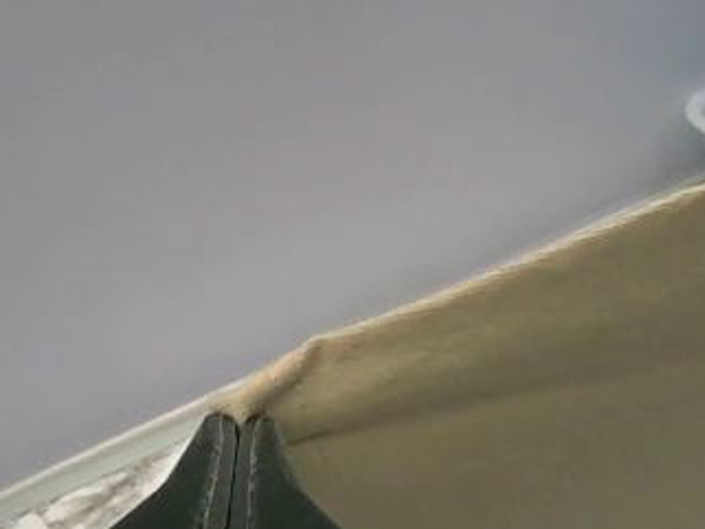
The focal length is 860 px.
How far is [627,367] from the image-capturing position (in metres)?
0.173

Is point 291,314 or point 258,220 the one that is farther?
point 291,314

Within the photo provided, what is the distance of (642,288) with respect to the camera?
6.51 inches

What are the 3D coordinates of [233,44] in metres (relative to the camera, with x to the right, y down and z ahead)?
(-0.087, -0.158, 0.629)

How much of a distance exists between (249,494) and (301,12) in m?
0.577

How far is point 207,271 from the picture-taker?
74.1cm

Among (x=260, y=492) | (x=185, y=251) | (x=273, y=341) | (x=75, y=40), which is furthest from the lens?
(x=273, y=341)

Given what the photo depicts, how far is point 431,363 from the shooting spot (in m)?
0.151

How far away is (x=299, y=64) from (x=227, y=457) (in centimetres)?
57.5

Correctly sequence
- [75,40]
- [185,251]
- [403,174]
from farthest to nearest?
[403,174] > [185,251] > [75,40]

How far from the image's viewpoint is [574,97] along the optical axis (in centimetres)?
81.9

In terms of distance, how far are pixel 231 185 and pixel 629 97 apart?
40.1 cm

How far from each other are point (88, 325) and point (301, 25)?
0.994ft

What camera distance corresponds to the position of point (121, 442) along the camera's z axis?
80.9cm

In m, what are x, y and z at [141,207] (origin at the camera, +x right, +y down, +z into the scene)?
(-0.167, -0.045, 0.672)

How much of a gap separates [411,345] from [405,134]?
618mm

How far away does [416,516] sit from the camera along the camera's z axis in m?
0.164

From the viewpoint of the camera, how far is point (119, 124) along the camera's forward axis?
0.623m

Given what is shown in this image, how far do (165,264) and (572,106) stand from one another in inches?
15.78

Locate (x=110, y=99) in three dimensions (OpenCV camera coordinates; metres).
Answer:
(-0.173, -0.117, 0.609)

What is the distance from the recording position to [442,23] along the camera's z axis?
0.701 metres

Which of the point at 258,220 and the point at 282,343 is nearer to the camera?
the point at 258,220
